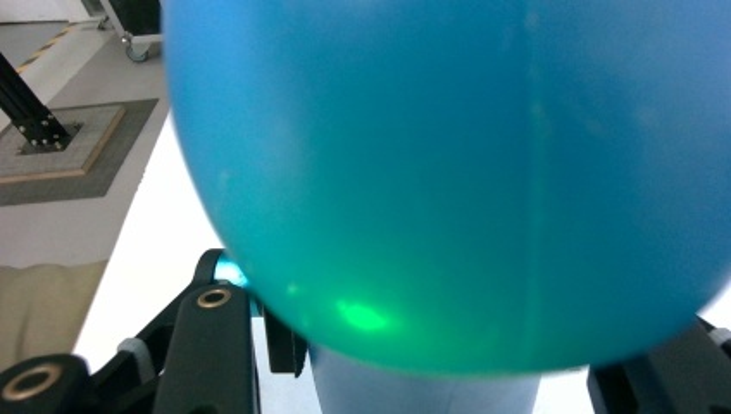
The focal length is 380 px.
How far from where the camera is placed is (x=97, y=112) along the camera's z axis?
161.2 cm

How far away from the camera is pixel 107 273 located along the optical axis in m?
0.208

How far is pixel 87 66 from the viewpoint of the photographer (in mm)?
2008

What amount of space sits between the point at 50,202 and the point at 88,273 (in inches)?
48.82

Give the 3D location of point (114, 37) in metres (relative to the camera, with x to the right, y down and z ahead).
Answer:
(-1.535, -1.039, 2.279)

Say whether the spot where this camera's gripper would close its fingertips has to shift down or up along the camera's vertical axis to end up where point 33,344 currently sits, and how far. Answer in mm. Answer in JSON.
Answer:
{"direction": "down", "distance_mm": 104}

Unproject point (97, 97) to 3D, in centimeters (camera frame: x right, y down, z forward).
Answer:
(-126.5, -51.6, 175.8)

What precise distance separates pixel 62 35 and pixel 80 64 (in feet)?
1.836

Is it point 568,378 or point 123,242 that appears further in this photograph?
point 123,242

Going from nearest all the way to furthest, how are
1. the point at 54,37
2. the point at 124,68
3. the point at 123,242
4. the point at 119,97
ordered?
the point at 123,242
the point at 119,97
the point at 124,68
the point at 54,37

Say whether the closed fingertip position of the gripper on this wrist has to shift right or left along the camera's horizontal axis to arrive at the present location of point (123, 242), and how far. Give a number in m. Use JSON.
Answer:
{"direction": "left", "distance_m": 0.153}

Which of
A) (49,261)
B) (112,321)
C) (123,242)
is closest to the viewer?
(112,321)

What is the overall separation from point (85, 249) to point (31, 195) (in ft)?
1.332

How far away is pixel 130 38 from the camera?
2.011 m

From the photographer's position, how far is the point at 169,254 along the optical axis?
0.702 ft

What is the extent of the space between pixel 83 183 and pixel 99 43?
1368mm

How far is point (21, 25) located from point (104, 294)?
338.4cm

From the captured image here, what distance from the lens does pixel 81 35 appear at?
2.321 metres

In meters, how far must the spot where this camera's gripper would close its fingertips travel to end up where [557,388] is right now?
0.106

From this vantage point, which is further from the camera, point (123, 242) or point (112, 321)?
point (123, 242)

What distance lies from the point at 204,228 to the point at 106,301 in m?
0.061

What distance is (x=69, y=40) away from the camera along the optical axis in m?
2.272

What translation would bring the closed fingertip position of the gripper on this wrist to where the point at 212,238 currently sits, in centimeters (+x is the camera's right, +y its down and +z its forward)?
(-9.8, 1.3, 10.8)

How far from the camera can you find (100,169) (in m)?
1.385

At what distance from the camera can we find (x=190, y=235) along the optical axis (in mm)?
222

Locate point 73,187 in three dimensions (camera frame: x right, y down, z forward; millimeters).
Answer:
(-1038, -69, 1322)
